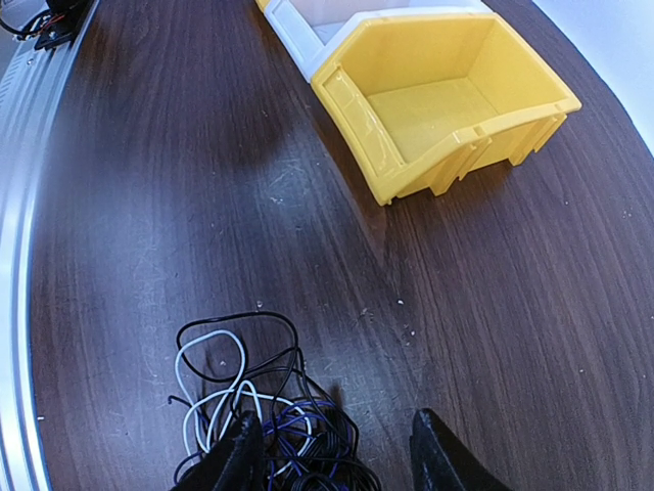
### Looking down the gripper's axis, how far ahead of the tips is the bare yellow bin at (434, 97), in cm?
25.7

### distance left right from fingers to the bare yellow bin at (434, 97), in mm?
right 92

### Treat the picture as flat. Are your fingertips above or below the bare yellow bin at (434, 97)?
below

